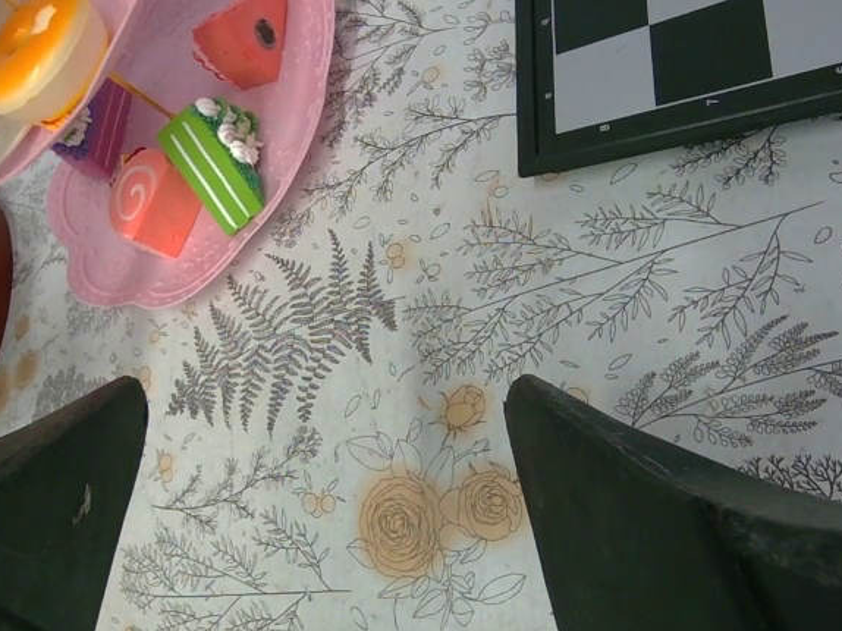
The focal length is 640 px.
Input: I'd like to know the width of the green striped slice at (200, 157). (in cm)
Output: 2.8 centimetres
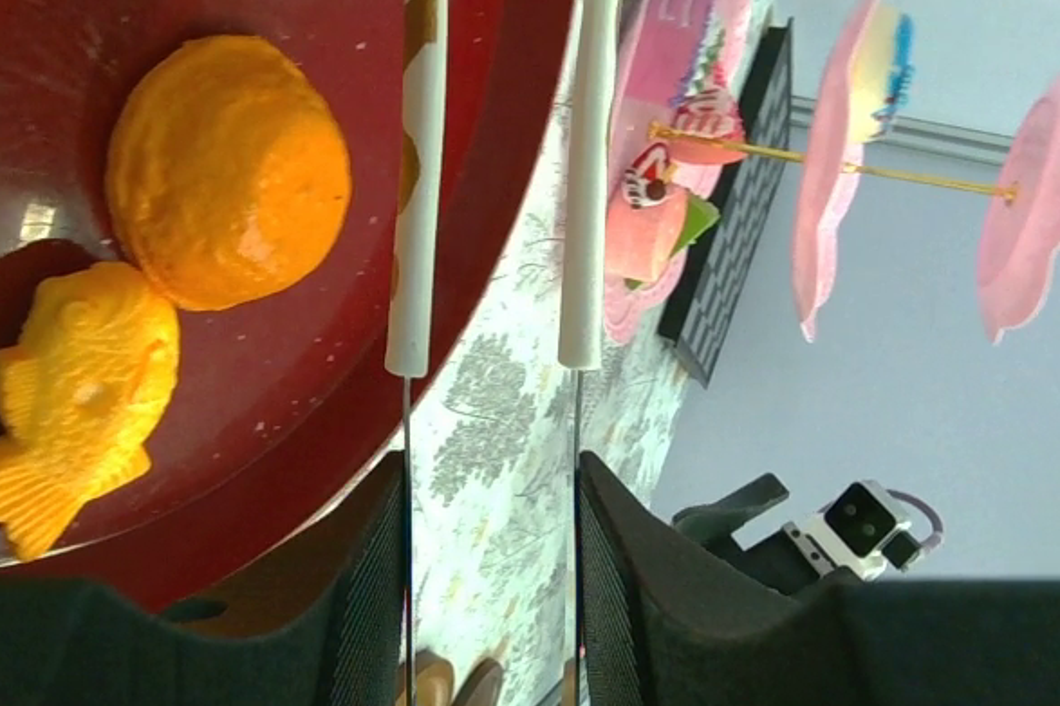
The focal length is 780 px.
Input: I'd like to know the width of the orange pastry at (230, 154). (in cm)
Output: 5.3 centimetres
